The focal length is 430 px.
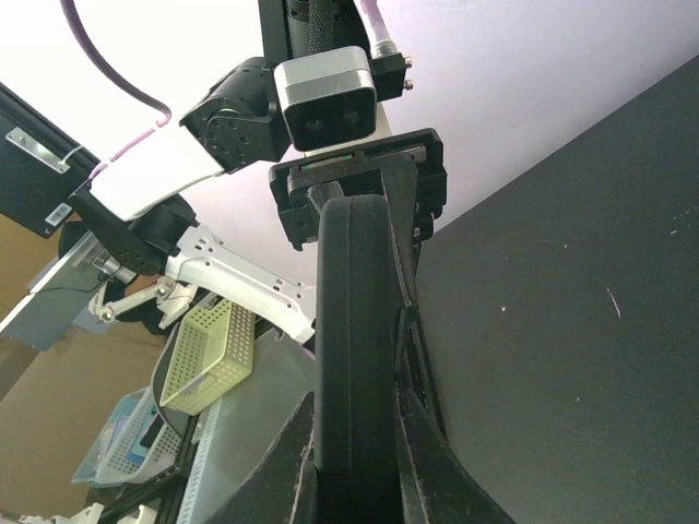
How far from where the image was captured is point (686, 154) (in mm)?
511

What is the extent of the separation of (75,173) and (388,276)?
0.868 metres

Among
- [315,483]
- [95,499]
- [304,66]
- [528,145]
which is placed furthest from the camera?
[95,499]

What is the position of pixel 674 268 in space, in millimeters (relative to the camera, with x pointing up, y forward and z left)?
(-5, 433, -337)

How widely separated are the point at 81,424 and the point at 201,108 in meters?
2.987

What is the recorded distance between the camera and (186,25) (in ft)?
2.089

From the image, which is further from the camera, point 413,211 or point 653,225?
point 653,225

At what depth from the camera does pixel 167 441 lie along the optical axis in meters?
0.980

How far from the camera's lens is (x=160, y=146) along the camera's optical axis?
15.04 inches

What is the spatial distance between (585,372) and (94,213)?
52.6cm

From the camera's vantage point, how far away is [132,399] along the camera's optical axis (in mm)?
1383

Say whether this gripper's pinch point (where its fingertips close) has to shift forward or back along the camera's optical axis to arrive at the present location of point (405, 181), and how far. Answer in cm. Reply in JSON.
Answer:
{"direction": "forward", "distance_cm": 13.2}

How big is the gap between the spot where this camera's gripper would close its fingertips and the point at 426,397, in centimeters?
48.2

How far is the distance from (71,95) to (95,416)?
259.5 cm

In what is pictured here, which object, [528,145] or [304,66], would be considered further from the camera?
[528,145]

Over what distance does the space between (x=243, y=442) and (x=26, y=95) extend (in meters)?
0.689

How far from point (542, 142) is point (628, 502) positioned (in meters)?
0.584

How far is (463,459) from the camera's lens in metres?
0.459

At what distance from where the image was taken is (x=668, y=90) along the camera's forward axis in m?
0.603

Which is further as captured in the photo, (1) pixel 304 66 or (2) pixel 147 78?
(2) pixel 147 78

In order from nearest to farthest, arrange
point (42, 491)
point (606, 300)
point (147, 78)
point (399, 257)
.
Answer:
point (399, 257) < point (606, 300) < point (147, 78) < point (42, 491)

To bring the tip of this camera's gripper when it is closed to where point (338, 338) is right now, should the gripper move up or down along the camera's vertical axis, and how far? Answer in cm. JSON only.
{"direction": "up", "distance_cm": 2.1}

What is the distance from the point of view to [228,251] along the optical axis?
1.707 ft

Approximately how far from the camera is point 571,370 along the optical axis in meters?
0.439

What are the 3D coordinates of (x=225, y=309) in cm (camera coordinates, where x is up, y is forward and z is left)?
(-12.0, 111.2, 31.1)

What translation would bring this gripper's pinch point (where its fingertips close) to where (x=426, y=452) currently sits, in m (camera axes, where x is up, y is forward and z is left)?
(0.005, -0.032, -0.009)

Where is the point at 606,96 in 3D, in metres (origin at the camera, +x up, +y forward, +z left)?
(0.276, 0.700, -0.433)
